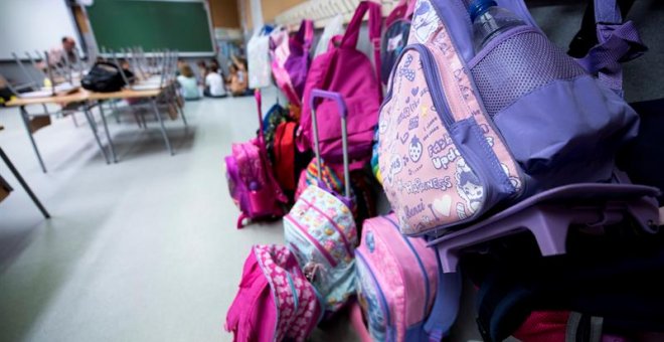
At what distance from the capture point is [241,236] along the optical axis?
55.6 inches

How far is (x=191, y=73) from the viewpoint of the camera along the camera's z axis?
522 centimetres

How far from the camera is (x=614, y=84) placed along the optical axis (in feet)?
1.33

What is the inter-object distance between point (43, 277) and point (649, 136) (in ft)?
6.49

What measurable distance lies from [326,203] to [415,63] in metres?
0.56

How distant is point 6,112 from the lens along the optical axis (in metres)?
4.16

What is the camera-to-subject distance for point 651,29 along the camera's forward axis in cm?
45

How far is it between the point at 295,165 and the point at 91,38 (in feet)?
21.3

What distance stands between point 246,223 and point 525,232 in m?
1.35

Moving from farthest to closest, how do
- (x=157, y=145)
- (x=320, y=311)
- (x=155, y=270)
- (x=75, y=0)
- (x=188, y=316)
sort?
(x=75, y=0), (x=157, y=145), (x=155, y=270), (x=188, y=316), (x=320, y=311)

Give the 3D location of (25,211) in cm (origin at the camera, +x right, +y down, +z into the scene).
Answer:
(-184, 25, 166)

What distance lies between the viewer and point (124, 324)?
0.99 meters

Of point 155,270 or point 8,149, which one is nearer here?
point 155,270

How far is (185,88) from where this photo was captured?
477 centimetres

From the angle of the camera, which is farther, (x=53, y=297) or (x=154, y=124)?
(x=154, y=124)

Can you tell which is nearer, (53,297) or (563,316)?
(563,316)

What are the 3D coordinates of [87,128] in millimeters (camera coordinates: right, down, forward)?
(-2901, -506, 3256)

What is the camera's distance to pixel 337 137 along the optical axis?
995 millimetres

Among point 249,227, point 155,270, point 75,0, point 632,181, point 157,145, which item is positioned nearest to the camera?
point 632,181

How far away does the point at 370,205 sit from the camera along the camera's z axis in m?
1.17

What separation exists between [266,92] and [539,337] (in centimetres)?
254

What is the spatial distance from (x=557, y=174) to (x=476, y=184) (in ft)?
0.30

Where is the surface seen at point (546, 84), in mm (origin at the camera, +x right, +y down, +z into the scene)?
(266, -107, 341)
